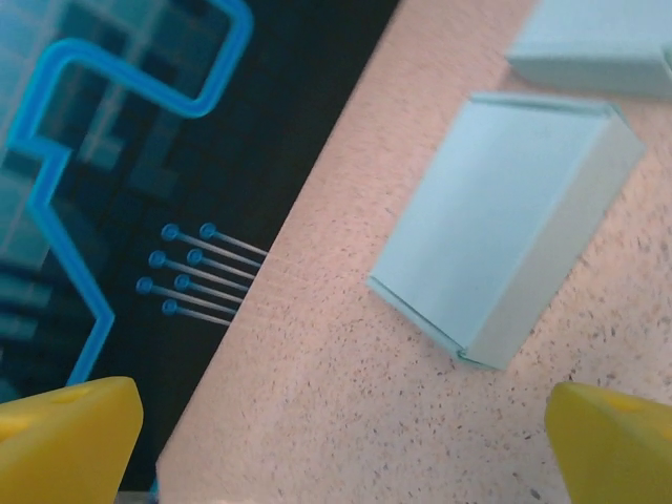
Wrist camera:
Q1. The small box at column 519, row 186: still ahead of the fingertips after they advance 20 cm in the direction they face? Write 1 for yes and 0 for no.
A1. 0

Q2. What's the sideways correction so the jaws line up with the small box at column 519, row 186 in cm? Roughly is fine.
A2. Right by 10 cm.

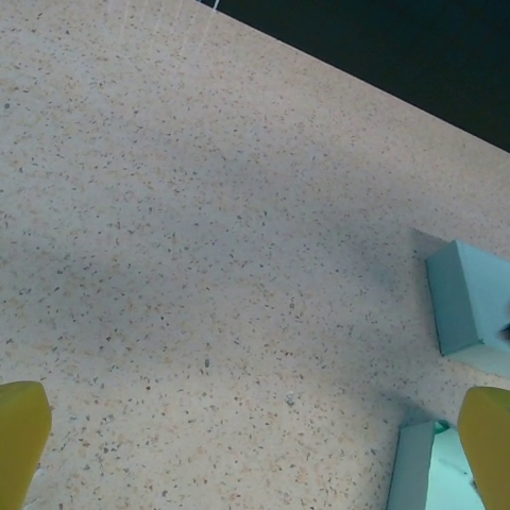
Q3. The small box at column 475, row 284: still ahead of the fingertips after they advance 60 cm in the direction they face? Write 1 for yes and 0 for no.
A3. 0

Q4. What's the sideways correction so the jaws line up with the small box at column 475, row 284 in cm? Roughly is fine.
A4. Right by 20 cm.

